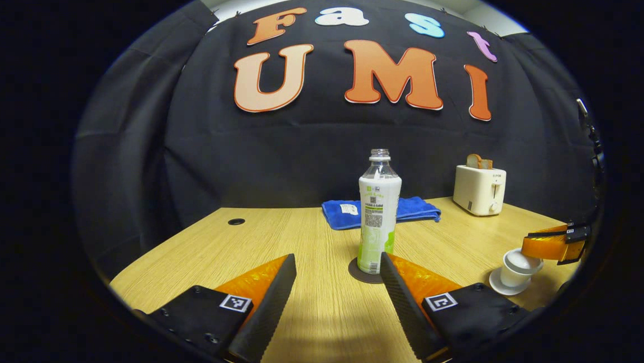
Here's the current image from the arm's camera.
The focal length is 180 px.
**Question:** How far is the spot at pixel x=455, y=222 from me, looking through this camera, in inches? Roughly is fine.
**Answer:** 13 inches

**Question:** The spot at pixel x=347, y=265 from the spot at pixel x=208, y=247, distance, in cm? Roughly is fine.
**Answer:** 29 centimetres

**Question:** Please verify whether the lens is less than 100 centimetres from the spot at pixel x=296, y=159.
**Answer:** yes

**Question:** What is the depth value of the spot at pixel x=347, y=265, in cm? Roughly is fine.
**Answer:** 25 centimetres

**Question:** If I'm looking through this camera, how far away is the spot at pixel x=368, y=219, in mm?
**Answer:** 218 millimetres

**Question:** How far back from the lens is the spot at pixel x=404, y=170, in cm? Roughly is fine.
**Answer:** 51 centimetres

